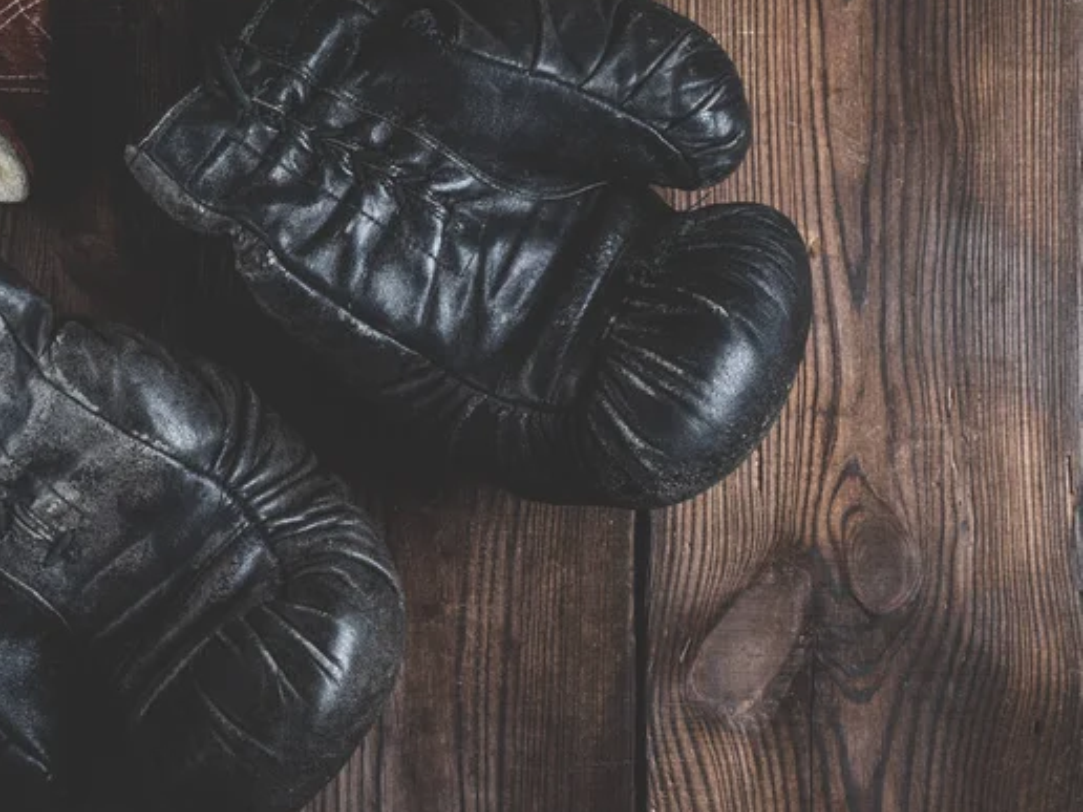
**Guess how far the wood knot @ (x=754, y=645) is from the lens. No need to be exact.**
77 cm.

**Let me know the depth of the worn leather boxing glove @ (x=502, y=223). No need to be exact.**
73 cm.

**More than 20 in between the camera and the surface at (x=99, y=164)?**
Yes.

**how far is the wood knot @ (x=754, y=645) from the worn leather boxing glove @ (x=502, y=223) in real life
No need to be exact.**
20 cm.

